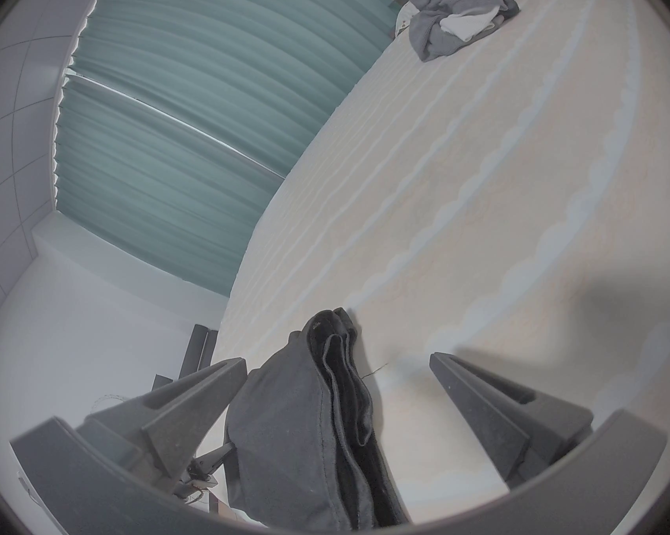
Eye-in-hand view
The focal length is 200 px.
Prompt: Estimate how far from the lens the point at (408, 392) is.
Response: Around 11 cm.

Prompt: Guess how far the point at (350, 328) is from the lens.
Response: Around 17 cm.

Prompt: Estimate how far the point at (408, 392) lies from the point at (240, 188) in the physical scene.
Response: Around 177 cm.

